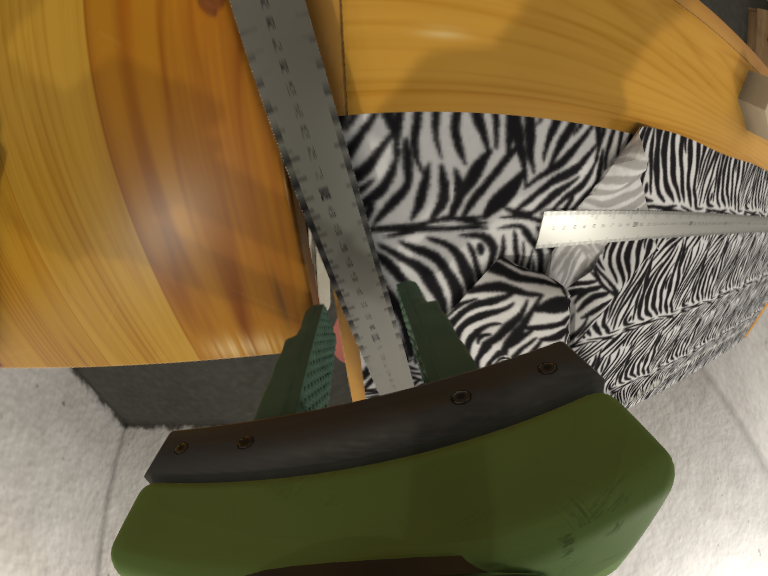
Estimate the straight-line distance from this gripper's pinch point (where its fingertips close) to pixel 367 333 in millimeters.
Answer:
23

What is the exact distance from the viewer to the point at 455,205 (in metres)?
0.178

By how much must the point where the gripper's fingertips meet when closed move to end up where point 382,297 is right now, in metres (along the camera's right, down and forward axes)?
(0.010, -0.008, 0.004)

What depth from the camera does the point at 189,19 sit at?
84mm

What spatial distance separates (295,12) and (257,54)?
0.074 ft

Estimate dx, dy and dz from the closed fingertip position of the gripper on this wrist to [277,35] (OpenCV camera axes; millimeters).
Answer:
(-31, -112, -88)

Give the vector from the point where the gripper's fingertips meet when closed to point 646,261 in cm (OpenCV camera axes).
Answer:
(25.5, -3.9, 5.3)

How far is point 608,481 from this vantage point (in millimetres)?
35

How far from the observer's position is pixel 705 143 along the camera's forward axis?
0.547ft

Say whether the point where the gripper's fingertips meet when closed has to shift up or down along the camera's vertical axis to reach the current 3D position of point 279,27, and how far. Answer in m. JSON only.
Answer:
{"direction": "up", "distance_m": 0.115}

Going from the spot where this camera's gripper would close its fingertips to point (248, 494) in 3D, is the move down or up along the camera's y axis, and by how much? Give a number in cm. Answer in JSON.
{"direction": "down", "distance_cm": 2.5}

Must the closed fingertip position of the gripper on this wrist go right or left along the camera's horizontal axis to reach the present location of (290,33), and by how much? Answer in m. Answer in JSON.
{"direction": "left", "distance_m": 0.026}

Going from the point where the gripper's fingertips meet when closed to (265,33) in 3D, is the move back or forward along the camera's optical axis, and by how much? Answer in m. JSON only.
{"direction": "back", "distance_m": 0.090}

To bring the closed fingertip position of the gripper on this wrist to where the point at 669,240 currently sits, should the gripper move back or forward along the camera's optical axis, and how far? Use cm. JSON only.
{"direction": "forward", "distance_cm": 4.2}

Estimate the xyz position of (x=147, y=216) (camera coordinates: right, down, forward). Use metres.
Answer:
(-0.119, -0.036, 0.133)

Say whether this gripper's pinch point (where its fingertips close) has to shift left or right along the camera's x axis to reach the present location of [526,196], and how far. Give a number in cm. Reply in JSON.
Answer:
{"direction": "right", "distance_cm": 9.6}

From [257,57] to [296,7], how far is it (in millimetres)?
26

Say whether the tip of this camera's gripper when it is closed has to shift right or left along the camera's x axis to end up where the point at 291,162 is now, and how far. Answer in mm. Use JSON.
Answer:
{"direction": "left", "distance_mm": 29}

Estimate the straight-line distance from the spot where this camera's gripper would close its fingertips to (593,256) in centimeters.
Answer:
18.1

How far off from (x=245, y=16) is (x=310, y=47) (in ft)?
0.099
